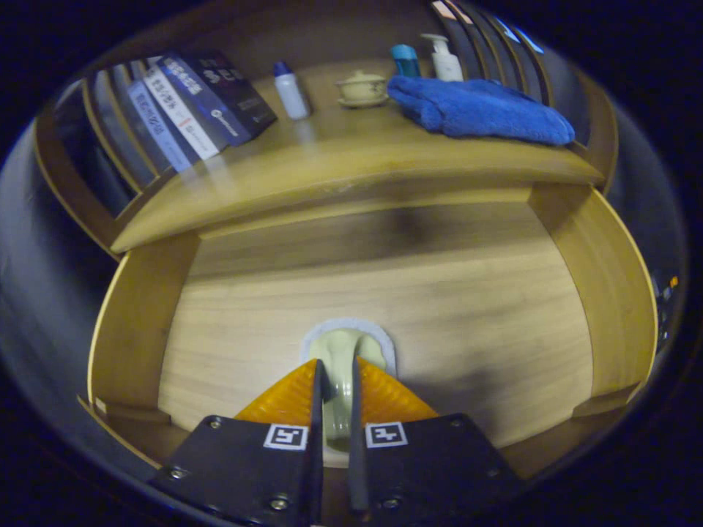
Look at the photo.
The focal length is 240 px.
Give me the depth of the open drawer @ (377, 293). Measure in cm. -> 22 cm
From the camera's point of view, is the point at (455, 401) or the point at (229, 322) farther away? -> the point at (229, 322)
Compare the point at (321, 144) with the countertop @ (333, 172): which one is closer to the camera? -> the countertop @ (333, 172)
